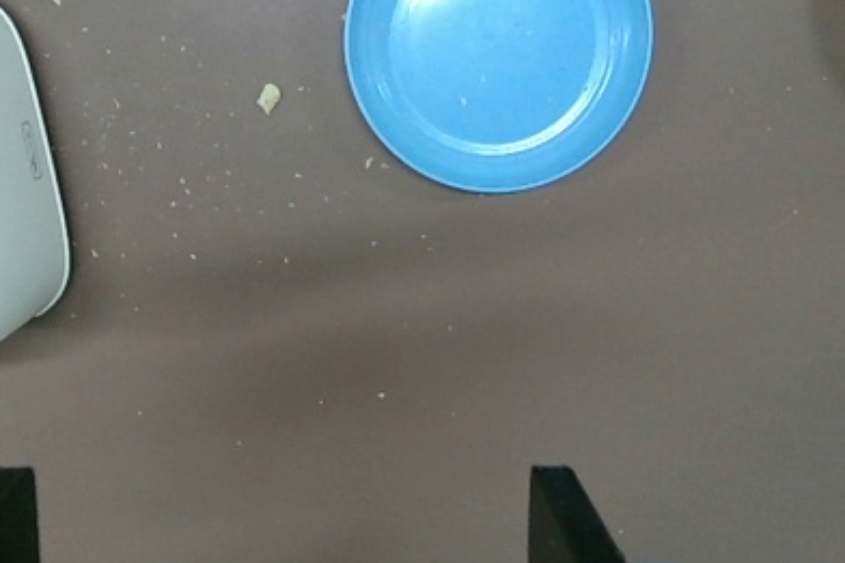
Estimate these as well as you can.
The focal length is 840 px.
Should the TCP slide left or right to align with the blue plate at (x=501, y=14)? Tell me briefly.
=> Right, that's it.
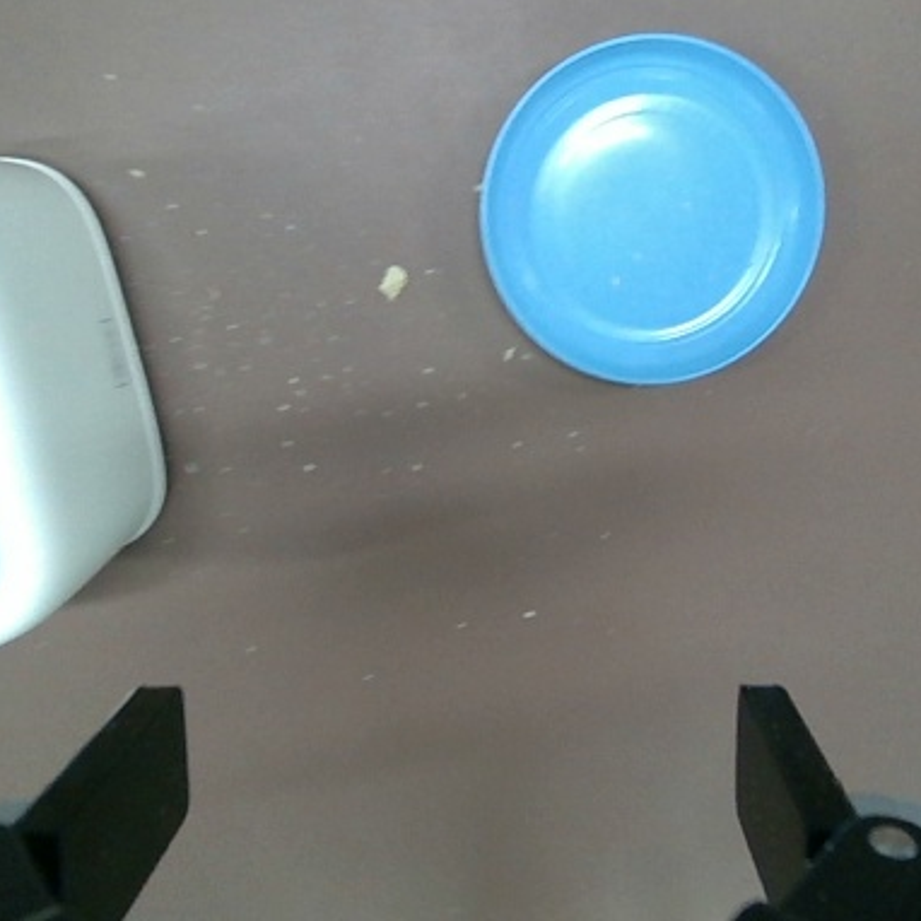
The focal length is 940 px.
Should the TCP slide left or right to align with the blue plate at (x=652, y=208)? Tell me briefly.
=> Right, that's it.
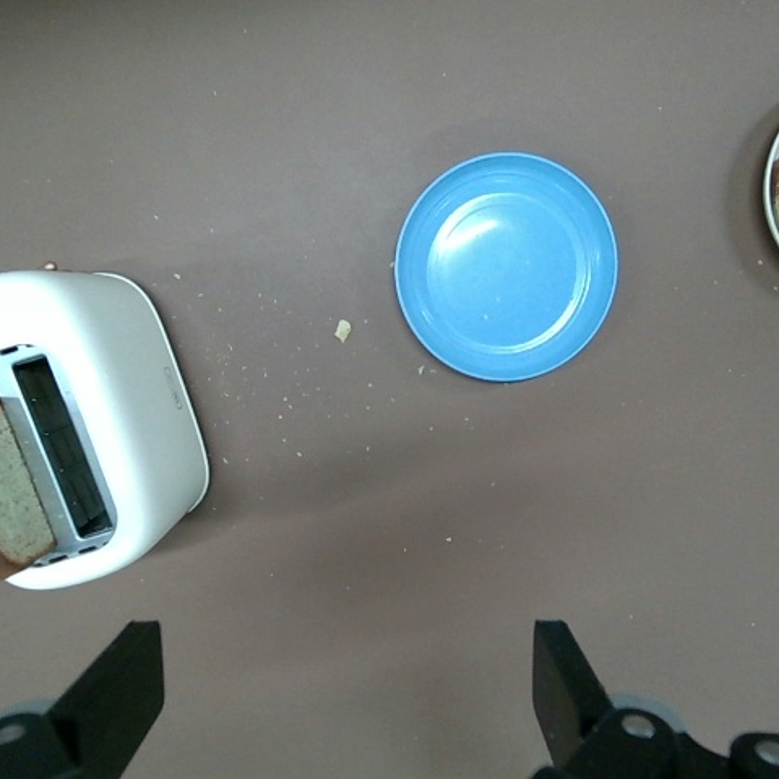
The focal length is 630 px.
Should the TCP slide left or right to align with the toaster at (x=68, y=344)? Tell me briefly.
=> Left, that's it.
